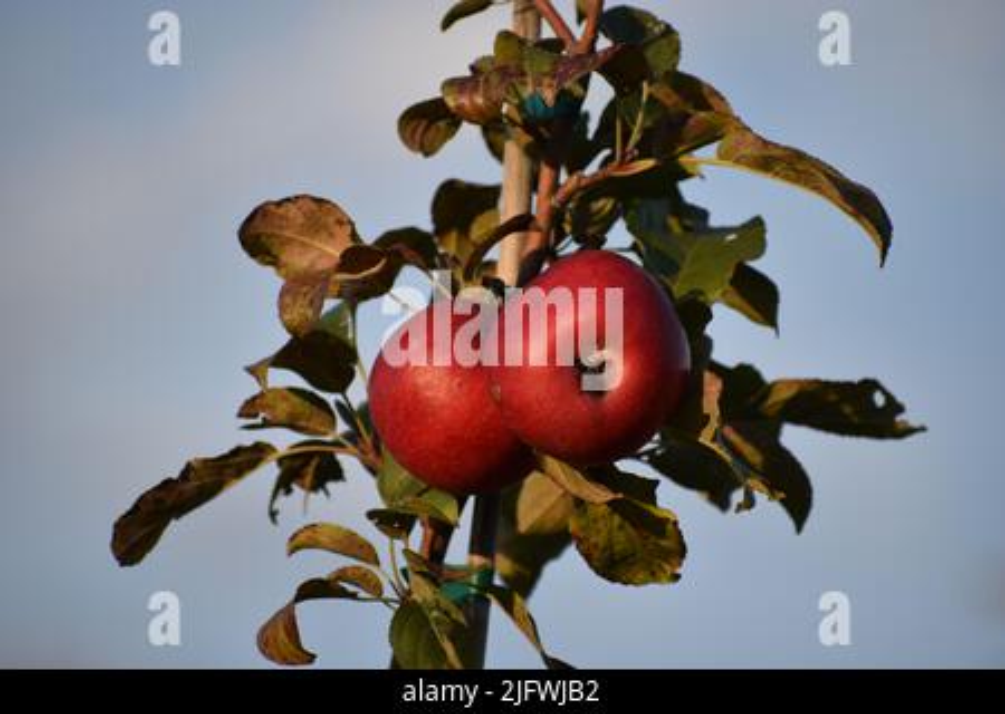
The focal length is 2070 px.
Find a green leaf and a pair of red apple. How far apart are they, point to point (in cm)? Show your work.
Green leaf: at (809, 179), depth: about 78.3 cm
Pair of red apple: at (541, 389), depth: about 75.6 cm
Gap across the image: about 12.9 cm
Depth gap = 78.3 - 75.6 = 2.7 cm
Total distance = sqrt(gap across the image^2 + depth gap^2) = sqrt(12.9^2 + 2.7^2) = 13.2 cm
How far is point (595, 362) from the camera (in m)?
0.756
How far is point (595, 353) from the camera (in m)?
0.756
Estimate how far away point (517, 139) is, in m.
0.873
